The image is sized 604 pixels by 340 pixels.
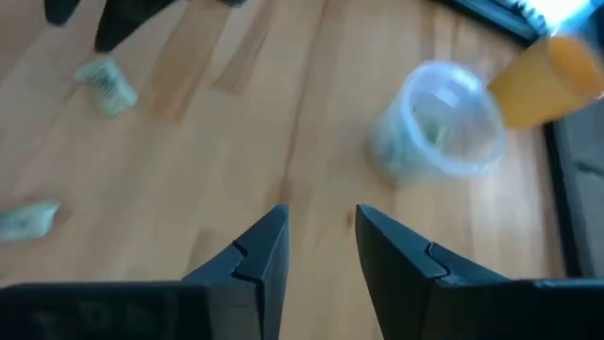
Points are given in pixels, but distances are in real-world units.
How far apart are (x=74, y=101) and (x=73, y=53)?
47 mm

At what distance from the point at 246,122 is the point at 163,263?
0.140 meters

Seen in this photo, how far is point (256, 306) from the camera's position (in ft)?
0.174

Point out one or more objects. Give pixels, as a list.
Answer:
- clear cup (436, 121)

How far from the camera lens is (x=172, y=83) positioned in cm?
28.0

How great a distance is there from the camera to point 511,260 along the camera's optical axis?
1.099ft

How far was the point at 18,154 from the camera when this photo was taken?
0.729ft

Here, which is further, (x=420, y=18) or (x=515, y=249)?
(x=420, y=18)

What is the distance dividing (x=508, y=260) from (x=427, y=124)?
18.0 cm

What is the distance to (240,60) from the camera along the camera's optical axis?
0.312m

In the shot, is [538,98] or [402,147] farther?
[538,98]

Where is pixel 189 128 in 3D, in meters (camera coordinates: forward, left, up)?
(0.270, 0.097, 0.034)

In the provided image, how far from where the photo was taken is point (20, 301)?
33 mm

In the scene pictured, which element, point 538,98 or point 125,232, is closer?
point 125,232

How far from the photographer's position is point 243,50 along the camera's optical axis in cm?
31.8

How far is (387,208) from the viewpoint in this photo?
308mm

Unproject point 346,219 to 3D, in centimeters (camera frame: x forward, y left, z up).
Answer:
(28.9, -4.4, -4.8)

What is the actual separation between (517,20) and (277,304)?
1.980 ft
